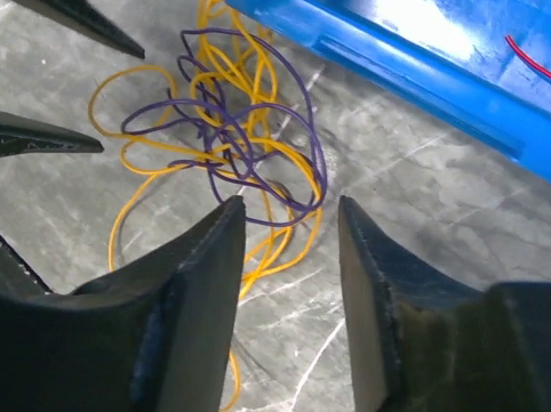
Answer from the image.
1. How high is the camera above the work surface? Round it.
8 in
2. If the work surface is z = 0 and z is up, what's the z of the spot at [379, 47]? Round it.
2 in
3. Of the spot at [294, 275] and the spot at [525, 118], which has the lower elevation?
The spot at [294, 275]
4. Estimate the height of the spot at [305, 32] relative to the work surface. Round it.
2 in
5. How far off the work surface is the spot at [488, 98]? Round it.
2 in
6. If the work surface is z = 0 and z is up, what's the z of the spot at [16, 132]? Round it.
3 in
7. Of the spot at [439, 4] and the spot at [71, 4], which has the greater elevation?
The spot at [71, 4]
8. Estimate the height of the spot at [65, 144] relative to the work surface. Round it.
3 in
